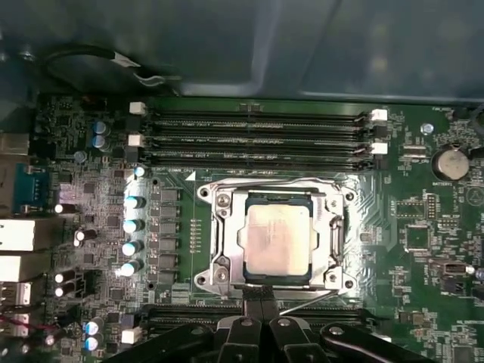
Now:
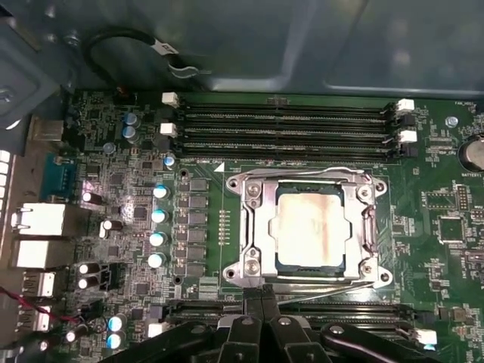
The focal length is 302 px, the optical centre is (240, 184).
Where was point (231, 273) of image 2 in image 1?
[202, 279]
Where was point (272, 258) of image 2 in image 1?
[240, 266]
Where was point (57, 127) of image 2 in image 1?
[22, 141]
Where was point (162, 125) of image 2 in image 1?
[130, 136]
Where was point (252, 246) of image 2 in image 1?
[222, 254]
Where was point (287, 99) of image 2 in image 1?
[260, 105]
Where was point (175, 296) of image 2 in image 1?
[149, 301]
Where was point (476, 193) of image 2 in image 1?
[445, 203]
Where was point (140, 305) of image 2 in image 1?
[116, 309]
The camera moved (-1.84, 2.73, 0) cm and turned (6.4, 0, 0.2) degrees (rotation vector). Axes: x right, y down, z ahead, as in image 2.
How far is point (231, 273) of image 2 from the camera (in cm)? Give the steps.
Same point in image 1: (202, 279)
Lens distortion: small
With the camera's turn undone = (202, 279) rotated by (-6.4, 0, -0.2) degrees = (201, 318)
Disparity in y = 318 − 273 = 45 px
Pixels from centre = 318 − 184 = 134 px
Depth = (focal length × move down − pixels from centre × move ahead) ÷ disparity = (302 × 2.73 − 134 × 0) ÷ 45 = (824.46 − 0) ÷ 45 = 824.46 ÷ 45 = 18.3 cm
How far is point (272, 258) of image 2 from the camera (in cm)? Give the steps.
Same point in image 1: (240, 266)
Lens distortion: small
With the camera's turn undone = (240, 266) rotated by (-6.4, 0, -0.2) degrees = (240, 304)
Disparity in y = 304 − 258 = 46 px
Pixels from centre = 304 − 184 = 120 px
Depth = (focal length × move down − pixels from centre × move ahead) ÷ disparity = (302 × 2.73 − 120 × 0) ÷ 46 = (824.46 − 0) ÷ 46 = 824.46 ÷ 46 = 17.9 cm
